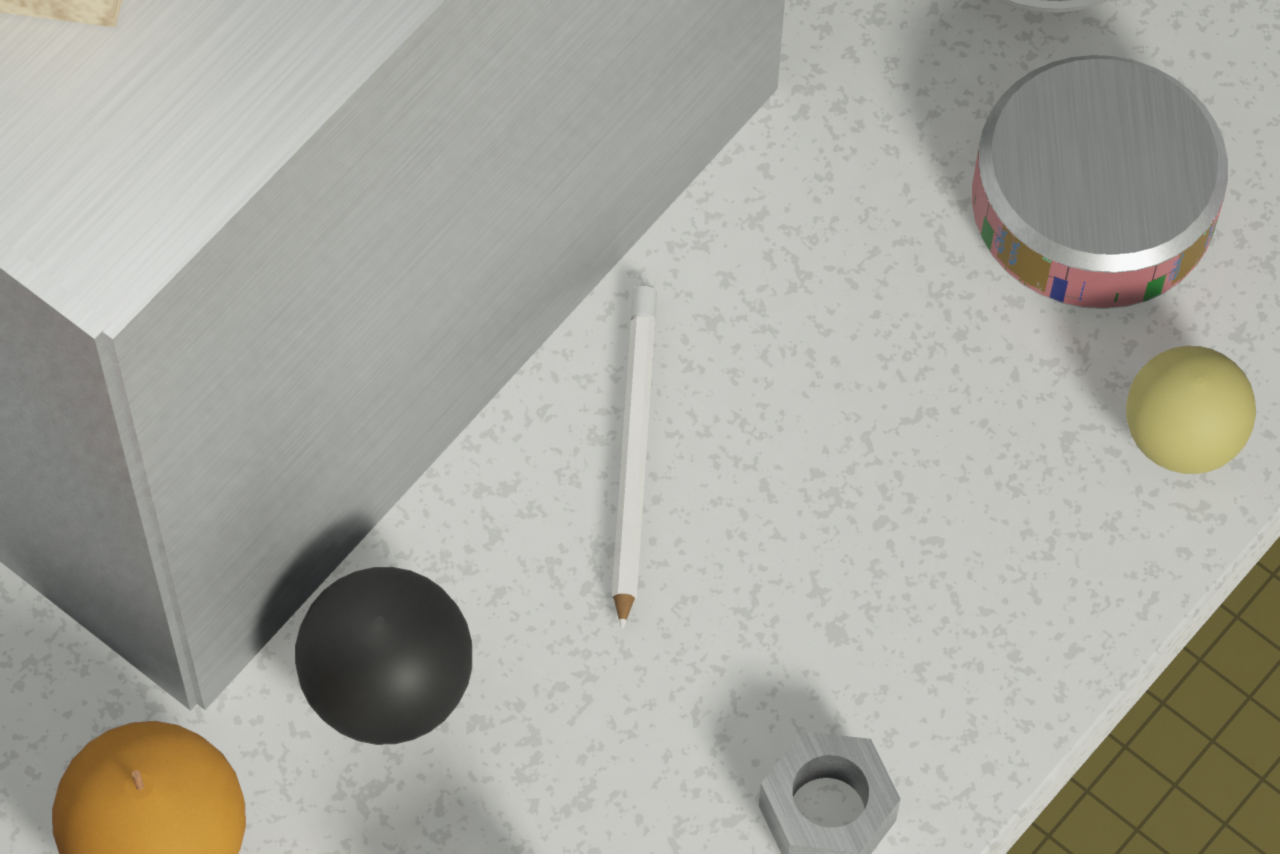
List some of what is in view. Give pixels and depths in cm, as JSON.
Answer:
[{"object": "nut", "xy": [842, 766], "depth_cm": 120.5}, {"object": "pencil", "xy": [634, 450], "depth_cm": 125.9}]

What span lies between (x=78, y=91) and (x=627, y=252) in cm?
31.6

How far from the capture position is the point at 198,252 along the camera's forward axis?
100.2cm

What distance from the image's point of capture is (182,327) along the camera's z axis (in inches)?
40.29

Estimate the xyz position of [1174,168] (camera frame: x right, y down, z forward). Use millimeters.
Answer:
(181, -88, 1278)

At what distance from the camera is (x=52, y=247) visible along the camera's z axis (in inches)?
39.44

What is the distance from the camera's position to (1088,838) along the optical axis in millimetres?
1897

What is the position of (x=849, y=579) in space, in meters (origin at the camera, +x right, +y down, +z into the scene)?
(0.069, 0.050, 1.247)

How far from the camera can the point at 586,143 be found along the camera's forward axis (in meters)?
1.20

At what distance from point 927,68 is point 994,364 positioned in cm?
11.9

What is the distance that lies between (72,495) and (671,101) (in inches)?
9.91

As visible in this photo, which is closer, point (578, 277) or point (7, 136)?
point (7, 136)

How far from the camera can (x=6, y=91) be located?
1023mm

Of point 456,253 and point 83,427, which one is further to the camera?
point 456,253

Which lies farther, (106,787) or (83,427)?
(106,787)

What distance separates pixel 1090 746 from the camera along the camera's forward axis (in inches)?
48.77

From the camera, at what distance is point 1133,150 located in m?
1.28

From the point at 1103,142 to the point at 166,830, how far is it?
0.40 m
